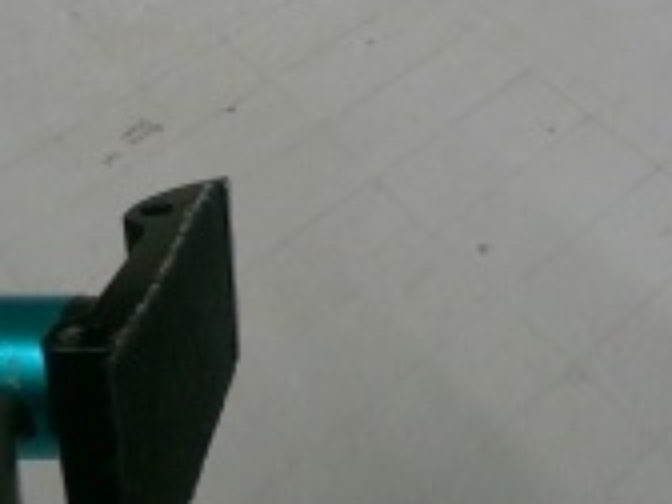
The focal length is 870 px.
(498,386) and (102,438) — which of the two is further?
(498,386)

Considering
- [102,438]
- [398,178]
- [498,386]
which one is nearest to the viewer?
[102,438]

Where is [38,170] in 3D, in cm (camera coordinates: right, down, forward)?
(-6.6, -1.9, 19.8)

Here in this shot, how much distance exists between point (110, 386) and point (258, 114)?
0.451ft

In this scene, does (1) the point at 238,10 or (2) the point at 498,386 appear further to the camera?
(1) the point at 238,10

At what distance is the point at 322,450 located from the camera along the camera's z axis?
156 mm

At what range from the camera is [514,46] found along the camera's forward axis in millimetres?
204

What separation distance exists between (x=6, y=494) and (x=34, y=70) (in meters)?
0.18

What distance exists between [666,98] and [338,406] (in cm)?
10.2

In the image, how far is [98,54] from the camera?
21.6 cm

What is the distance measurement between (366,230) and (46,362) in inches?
4.50

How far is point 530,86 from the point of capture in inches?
7.76

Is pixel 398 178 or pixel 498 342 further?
pixel 398 178

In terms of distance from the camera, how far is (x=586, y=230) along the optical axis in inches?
6.88

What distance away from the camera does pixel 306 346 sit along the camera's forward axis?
0.548 feet

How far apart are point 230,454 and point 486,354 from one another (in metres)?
0.05

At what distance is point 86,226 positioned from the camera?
0.19 metres

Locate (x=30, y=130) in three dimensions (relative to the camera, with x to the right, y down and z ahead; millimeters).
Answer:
(-71, -29, 204)

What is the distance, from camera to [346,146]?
0.631ft

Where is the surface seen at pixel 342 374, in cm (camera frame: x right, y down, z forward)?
(0.1, 2.2, 16.3)

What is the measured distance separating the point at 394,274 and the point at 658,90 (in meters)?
0.08

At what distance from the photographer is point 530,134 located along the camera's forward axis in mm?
189

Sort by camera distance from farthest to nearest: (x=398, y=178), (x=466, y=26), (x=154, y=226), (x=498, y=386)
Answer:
1. (x=466, y=26)
2. (x=398, y=178)
3. (x=498, y=386)
4. (x=154, y=226)
